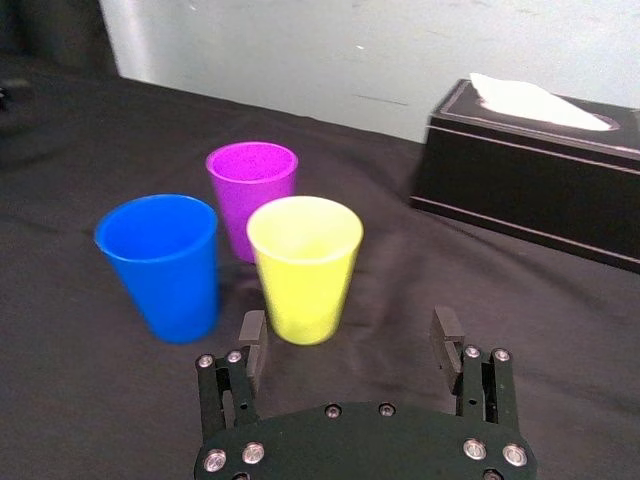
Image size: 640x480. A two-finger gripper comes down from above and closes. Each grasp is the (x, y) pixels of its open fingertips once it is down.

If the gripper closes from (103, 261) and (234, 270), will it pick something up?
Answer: Yes

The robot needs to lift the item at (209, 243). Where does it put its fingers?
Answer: [[93, 283], [237, 245]]

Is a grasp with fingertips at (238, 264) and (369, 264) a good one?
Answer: Yes

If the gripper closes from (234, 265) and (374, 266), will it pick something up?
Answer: Yes

